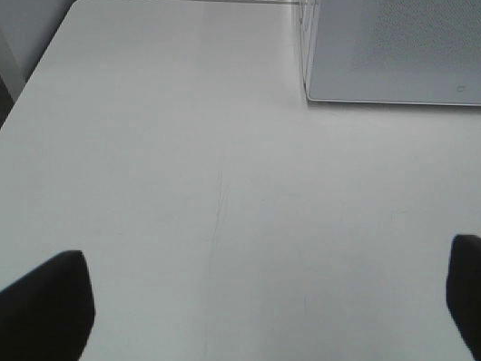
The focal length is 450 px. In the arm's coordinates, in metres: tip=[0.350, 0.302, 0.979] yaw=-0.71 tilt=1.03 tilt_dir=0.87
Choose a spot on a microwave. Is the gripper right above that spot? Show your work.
Microwave: pixel (444, 35)
Where the gripper would land: below the image
Error right in the image ≈ 0.185 m
Error up in the image ≈ 0.351 m
Image right, in the arm's axes = (cos(yaw), sin(yaw)) = (cos(-0.71), sin(-0.71)) = (0.758, -0.652)
Image up, in the arm's axes = (-sin(yaw), cos(yaw)) = (0.652, 0.758)
Move = error right · image right + error up · image up = 0.185 · (0.758, -0.652) + 0.351 · (0.652, 0.758) = (0.369, 0.145) m
Target = tip + move = (0.350, 0.302) + (0.369, 0.145) = (0.719, 0.447) m
Distance to move = √(0.369² + 0.145²) = 0.396 m
Lined up (within 0.02 m)? 0.396 ≥ 0.02, so no
